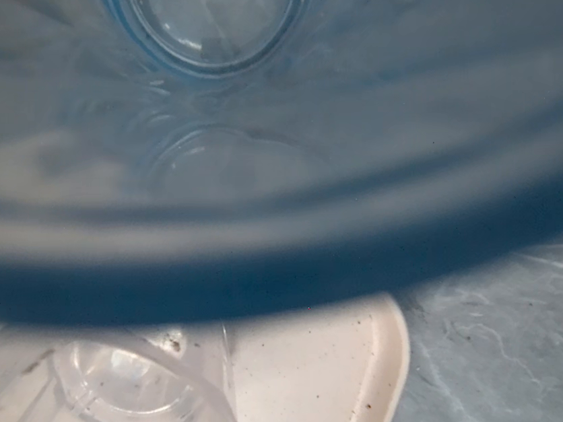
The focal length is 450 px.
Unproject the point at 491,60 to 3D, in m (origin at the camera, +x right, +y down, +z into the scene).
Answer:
(0.066, -0.044, 0.153)

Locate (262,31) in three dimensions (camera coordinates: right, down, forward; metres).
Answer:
(-0.006, -0.050, 0.145)

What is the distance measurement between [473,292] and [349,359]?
0.166 feet

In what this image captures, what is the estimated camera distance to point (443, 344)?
17.1 centimetres

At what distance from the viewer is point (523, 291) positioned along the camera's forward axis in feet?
0.556

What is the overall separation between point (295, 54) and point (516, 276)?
0.353 ft

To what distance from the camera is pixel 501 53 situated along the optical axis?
0.503 ft

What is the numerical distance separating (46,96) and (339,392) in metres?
0.140

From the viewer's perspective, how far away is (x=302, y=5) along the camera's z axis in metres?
0.145

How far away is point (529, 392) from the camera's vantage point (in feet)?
0.584

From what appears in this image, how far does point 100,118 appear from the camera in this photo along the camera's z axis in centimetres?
14.8

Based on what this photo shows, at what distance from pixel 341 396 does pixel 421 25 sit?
12.2 cm

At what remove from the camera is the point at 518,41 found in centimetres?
15.3

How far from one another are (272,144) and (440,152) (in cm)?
5.6

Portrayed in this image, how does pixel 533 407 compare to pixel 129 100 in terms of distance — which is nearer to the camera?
pixel 129 100

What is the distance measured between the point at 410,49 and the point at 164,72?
7.7 cm

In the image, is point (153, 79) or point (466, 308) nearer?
point (153, 79)

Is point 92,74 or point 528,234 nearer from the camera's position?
point 92,74

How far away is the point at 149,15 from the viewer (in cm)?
14.2

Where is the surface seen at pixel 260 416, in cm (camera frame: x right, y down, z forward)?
(-0.8, 7.5, 16.8)

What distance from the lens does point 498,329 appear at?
172 millimetres
